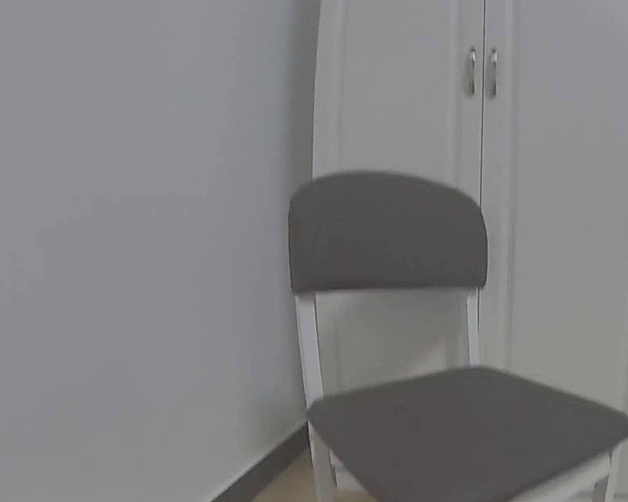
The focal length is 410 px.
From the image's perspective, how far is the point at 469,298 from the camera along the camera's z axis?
0.777m

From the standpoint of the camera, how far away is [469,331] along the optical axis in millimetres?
770

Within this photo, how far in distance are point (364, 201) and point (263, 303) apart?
0.588 metres

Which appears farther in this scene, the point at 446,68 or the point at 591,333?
the point at 446,68

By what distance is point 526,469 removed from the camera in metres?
0.353

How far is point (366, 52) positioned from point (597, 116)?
1.735ft

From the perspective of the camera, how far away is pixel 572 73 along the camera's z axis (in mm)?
729

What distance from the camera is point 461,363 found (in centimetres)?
84.1

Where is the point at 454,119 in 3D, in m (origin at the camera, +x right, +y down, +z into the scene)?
(0.279, -0.289, 0.852)

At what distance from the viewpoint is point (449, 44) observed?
2.812ft

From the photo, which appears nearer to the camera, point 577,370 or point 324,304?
point 577,370

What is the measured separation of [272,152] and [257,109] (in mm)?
129

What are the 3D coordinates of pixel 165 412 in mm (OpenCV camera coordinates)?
(-333, 323, 871)

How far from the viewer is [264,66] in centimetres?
119.0

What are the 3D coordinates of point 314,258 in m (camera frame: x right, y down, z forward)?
(0.001, 0.011, 0.666)

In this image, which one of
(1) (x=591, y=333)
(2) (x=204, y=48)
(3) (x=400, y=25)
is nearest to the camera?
(1) (x=591, y=333)

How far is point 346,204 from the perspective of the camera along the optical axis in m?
0.692

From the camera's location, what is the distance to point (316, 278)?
665mm

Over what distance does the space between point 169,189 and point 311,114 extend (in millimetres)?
638

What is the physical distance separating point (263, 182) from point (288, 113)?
24.8 centimetres

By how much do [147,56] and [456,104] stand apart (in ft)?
2.095

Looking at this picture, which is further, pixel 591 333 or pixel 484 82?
pixel 484 82

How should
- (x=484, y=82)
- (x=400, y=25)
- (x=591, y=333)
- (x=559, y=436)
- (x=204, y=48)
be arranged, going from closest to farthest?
(x=559, y=436)
(x=591, y=333)
(x=484, y=82)
(x=400, y=25)
(x=204, y=48)
